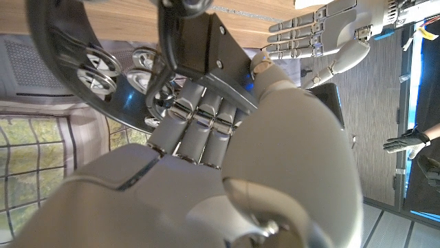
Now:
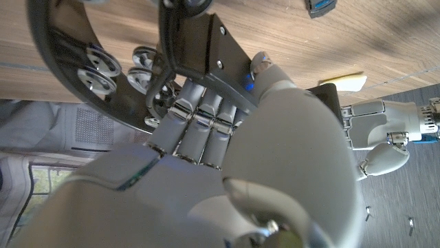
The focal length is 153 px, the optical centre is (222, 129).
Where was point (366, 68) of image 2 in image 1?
out of view
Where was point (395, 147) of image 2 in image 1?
[360, 41]
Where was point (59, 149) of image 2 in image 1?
[1, 96]
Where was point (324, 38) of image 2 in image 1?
out of view
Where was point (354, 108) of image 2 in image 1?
[328, 6]
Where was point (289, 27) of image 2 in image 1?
out of view
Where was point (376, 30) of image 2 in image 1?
out of view
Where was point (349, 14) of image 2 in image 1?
out of view
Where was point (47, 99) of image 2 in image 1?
out of view
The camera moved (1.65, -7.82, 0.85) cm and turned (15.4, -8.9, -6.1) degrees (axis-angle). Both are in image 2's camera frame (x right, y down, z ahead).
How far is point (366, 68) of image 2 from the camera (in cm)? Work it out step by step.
Match in image 1: out of view, so can't triangulate
Depth ≈ 39.3 cm
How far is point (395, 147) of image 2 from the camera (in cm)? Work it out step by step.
Match in image 1: (360, 41)
Lens distortion: small, but non-square pixels can throw off triangulation
Depth ≈ 26.1 cm
